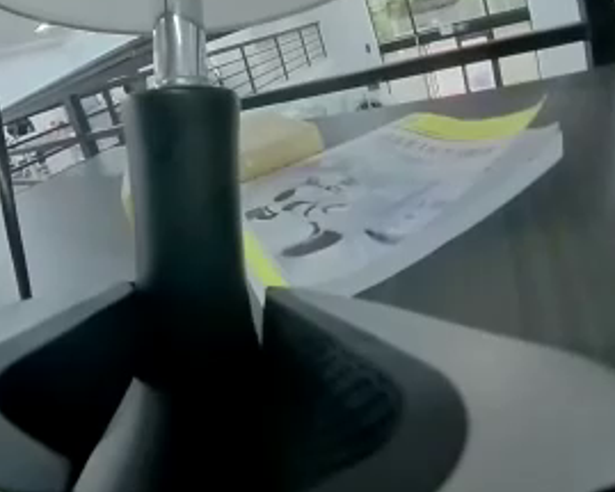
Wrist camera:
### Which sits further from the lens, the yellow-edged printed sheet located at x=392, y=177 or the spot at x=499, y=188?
The yellow-edged printed sheet located at x=392, y=177

